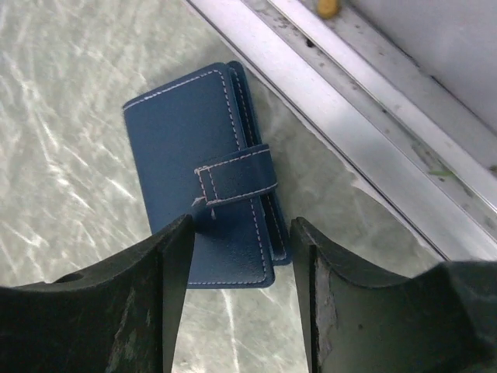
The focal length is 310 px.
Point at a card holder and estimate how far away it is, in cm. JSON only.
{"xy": [204, 162], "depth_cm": 14.2}
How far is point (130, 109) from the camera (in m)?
0.157
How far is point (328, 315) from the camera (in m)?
0.072
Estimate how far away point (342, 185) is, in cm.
14.5
